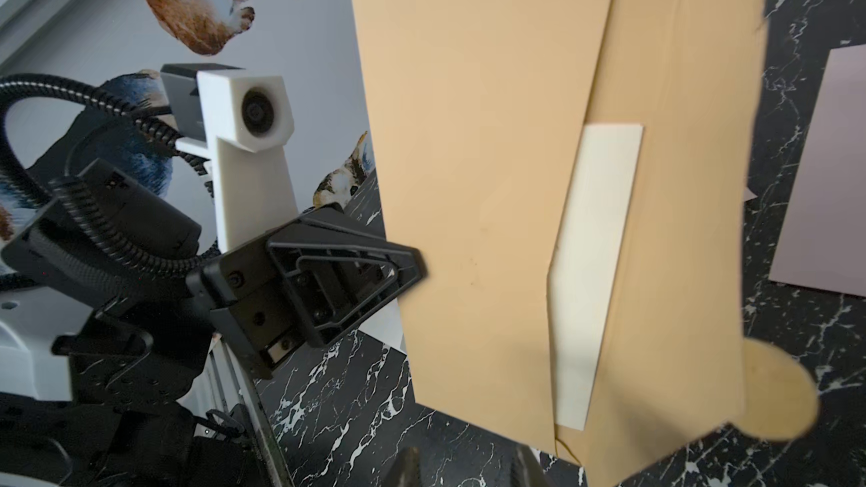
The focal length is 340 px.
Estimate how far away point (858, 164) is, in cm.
23.8
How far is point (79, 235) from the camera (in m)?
0.167
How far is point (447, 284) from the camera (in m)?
0.160
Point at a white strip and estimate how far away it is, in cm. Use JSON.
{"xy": [601, 182], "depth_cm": 11.0}
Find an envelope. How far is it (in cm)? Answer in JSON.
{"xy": [504, 57], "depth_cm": 10.9}
